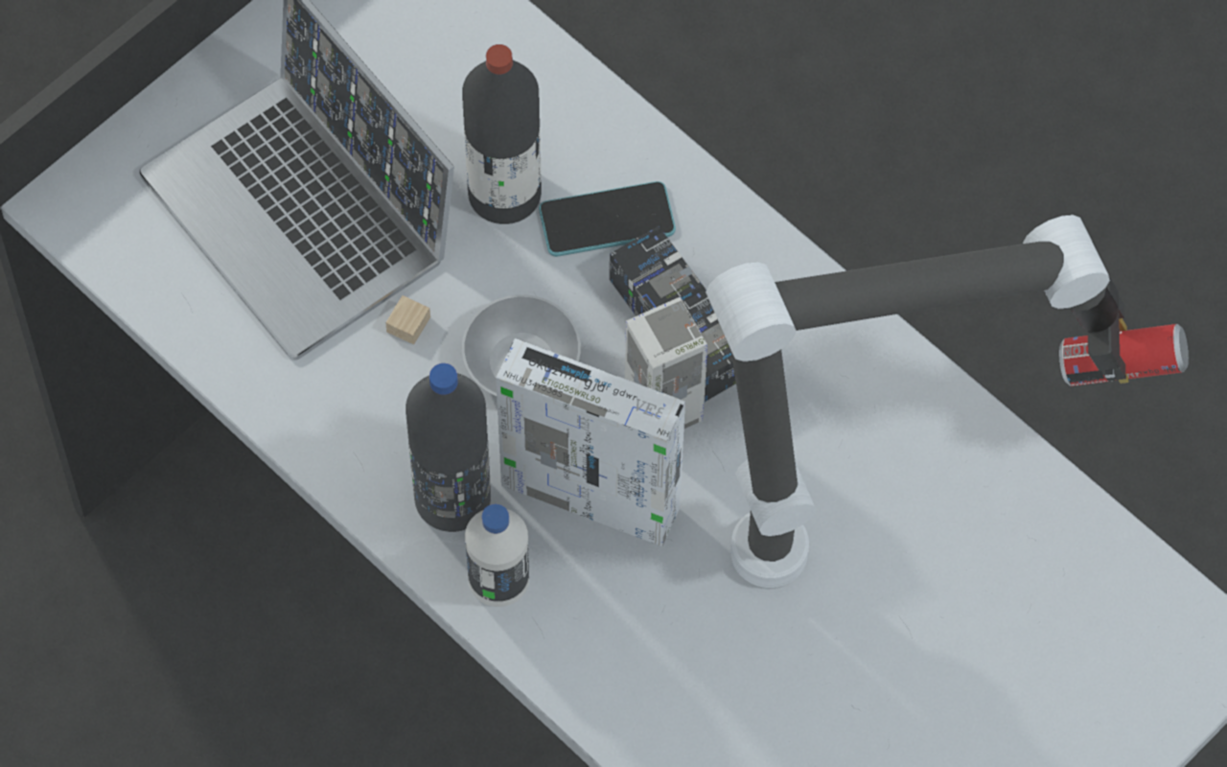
Give the depth of the bottle at pixel (502, 138) relative to the camera. In m, please. No need to be exact. Just the number.
4.2
Report the depth value at the phone at pixel (605, 218). In m, please. No need to be exact. Just the number.
4.4
I'm trying to tell which is farther from the camera, pixel (574, 370) or pixel (86, 6).
pixel (86, 6)
Which of the box at pixel (668, 356) and pixel (786, 199) is the camera farther from?
pixel (786, 199)
Estimate the real-world distance between the phone at pixel (605, 218) and the bottle at pixel (502, 138). In m, please. No need to be exact. Just the number.
0.2
need distance pixel (1083, 516) to the box at pixel (668, 356)
In m, please. No need to be exact. Just the number.
0.5
How far off is pixel (1083, 516) from whoever took this picture? In m, please. No need to be exact. Just the number.
4.3
Estimate the real-world distance between pixel (530, 183) and pixel (366, 104). In m, please. No need to be exact. Just the number.
0.2
